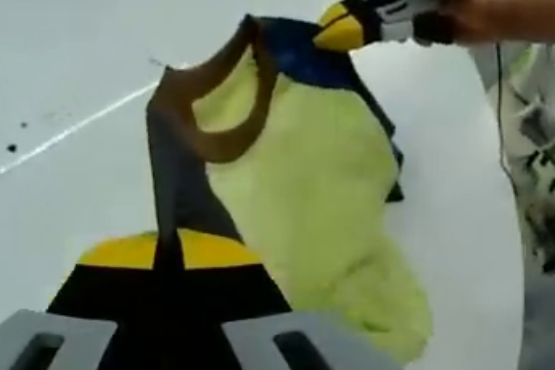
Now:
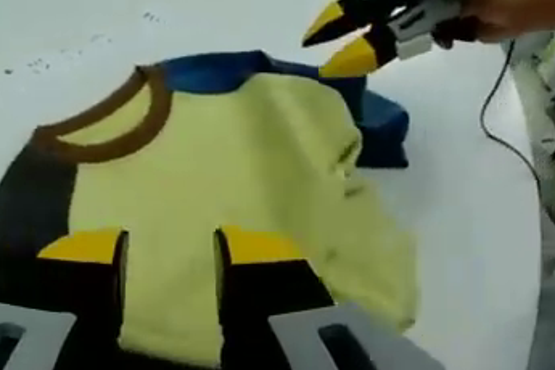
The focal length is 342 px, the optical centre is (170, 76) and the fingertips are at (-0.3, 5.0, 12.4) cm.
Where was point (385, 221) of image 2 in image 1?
[391, 253]
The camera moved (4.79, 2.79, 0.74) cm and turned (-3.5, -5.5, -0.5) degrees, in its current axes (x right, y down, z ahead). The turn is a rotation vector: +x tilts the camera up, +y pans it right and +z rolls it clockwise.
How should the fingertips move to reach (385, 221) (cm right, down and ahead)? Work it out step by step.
Same point in image 1: (391, 253)
Lens distortion: too large to triangulate
Estimated depth: about 19.2 cm
Right of the camera: about 15.2 cm
Down from the camera: about 10.3 cm
Offset = (right, down, depth) - fingertips = (15.2, 10.3, 19.2) - (-0.3, 5.0, 12.4) = (15.5, 5.3, 6.8) cm
Would closing now pinch that exact spot? no
